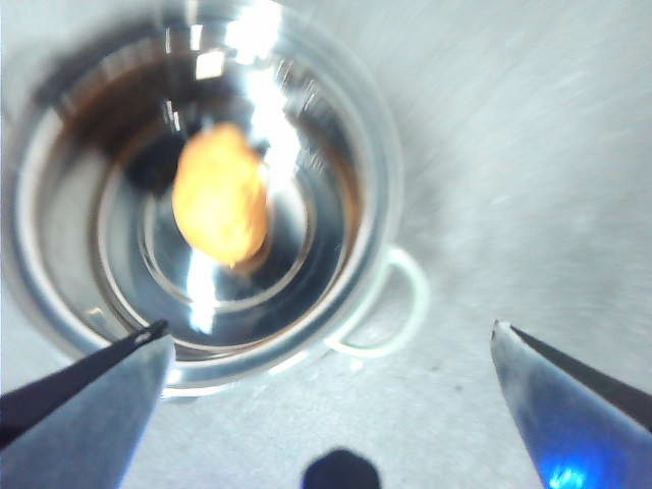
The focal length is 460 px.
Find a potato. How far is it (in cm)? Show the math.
Position in the image: (221, 195)
Edge pixels: (220, 123), (220, 265)
Apparent size = 265 - 123 = 142 px
Actual size: about 9.8 cm
Distance from the camera = focal length * actual size / apparent size = 460 * 9.8 / 142 = 31.7 cm
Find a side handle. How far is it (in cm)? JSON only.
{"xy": [399, 307], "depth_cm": 39.2}
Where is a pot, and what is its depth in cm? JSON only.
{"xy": [379, 153], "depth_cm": 28.1}
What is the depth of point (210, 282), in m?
0.365
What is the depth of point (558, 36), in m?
0.446
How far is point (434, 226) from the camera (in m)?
0.407
